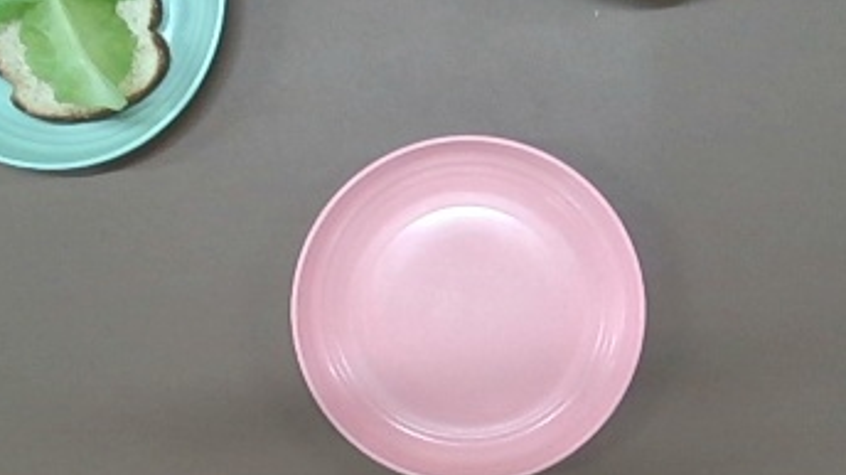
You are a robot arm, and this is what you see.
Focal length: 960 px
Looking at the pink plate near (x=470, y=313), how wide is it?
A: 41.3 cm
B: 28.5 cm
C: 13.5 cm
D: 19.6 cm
D
